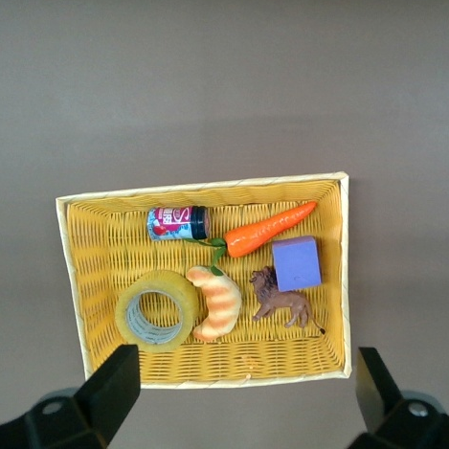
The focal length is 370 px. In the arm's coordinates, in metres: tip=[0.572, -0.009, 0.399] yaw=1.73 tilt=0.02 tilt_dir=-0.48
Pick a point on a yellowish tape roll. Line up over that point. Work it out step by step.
Yellowish tape roll: at (155, 339)
Where the gripper would land: (269, 228)
Offset right in the picture ≈ -0.170 m
Offset up in the picture ≈ -0.163 m
Picture right, in the arm's axes = (cos(yaw), sin(yaw)) = (cos(1.73), sin(1.73)) = (-0.159, 0.987)
Picture up, in the arm's axes = (-sin(yaw), cos(yaw)) = (-0.987, -0.159)
Move = offset right × picture right + offset up × picture up = -0.170 × (-0.159, 0.987) + (-0.163) × (-0.987, -0.159) = (0.188, -0.142) m
New position = tip + move = (0.572, -0.009) + (0.188, -0.142) = (0.760, -0.151) m
Length of the move = √(0.188² + (-0.142)²) = 0.236 m
Lined up already (within 0.02 m)? 0.236 ≥ 0.02, so no
